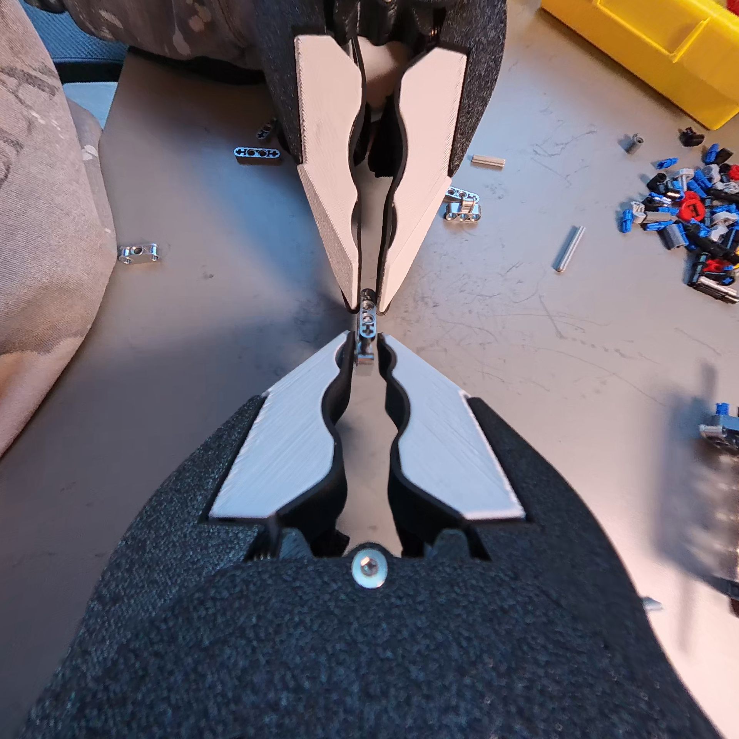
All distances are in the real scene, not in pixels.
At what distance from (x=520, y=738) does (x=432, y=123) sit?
167 millimetres

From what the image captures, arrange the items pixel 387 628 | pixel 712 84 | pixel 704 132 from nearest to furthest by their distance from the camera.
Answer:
pixel 387 628
pixel 712 84
pixel 704 132

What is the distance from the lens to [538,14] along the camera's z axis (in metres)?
0.28

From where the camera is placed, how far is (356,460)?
0.547 ft

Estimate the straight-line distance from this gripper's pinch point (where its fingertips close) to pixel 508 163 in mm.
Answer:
186

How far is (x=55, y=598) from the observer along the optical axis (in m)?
0.14

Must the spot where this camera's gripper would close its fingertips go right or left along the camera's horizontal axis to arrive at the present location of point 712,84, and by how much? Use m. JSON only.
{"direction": "right", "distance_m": 0.242}

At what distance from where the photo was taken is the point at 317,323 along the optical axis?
0.19m

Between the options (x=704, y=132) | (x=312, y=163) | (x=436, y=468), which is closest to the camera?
(x=436, y=468)

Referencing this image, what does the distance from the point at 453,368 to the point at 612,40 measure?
0.31m

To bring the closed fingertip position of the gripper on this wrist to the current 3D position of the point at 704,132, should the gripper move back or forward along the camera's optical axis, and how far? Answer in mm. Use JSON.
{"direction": "forward", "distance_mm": 90}

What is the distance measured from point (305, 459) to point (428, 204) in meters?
0.12

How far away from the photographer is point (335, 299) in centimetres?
19.2

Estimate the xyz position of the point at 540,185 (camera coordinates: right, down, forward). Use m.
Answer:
(0.123, -0.132, 0.223)

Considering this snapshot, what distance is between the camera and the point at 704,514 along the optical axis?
0.17m

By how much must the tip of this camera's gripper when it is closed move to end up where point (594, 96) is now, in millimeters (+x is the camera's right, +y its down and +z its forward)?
(181, -205, 97)

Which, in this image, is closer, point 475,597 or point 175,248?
point 475,597

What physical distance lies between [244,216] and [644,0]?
12.51 inches

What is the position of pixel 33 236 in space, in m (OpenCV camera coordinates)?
(-0.160, -0.063, 0.148)

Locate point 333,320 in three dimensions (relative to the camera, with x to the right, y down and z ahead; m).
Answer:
(-0.022, -0.030, 0.189)

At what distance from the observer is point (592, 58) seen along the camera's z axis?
262 mm

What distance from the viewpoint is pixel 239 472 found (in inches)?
2.86

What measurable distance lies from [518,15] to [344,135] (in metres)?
0.30

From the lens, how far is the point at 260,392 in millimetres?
174

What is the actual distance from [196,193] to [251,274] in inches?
2.92

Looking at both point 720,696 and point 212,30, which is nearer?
point 720,696

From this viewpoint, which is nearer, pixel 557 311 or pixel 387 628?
pixel 387 628
